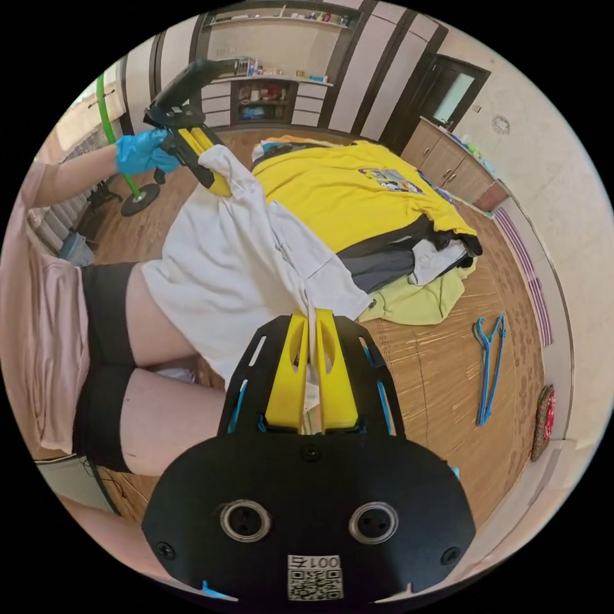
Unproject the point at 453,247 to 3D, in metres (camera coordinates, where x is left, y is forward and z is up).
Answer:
(-0.403, 0.376, 0.179)

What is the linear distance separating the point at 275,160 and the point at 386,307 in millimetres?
527

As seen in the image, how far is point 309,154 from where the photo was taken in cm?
43.3

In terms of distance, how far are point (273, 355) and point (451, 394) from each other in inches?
19.97

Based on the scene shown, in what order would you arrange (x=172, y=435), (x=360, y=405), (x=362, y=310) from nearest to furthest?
(x=360, y=405)
(x=172, y=435)
(x=362, y=310)

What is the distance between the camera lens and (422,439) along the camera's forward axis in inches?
11.62

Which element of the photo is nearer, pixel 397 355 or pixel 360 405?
pixel 360 405

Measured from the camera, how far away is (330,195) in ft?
1.227

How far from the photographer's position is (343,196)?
1.244ft

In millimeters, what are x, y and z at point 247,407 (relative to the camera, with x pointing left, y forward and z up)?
(23, 62, -37)

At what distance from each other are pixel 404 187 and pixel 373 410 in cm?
62.2

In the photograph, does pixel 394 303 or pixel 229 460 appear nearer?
pixel 229 460

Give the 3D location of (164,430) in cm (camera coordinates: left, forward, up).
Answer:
(20.9, 17.6, -17.3)

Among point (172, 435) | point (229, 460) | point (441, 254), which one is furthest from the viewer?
point (441, 254)

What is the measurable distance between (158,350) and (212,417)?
0.146m

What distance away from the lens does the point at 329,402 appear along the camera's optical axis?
64mm

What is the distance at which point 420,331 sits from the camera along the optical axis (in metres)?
0.369

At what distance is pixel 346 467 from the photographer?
0.040 meters

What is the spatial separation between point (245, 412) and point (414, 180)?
29.70 inches

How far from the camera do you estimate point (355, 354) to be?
8.3cm

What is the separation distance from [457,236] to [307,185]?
41.9cm

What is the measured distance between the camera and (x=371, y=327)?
0.346 meters

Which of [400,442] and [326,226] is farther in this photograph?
[326,226]
